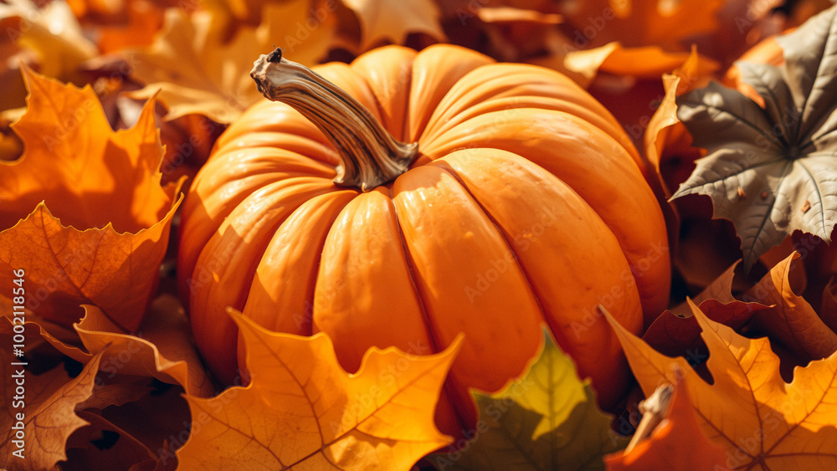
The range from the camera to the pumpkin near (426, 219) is 398 mm.
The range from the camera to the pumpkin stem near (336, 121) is 428 mm.
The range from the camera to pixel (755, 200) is 458 mm.
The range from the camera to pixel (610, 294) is 408 mm.
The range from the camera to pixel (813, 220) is 430 mm.
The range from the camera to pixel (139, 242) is 420 mm.
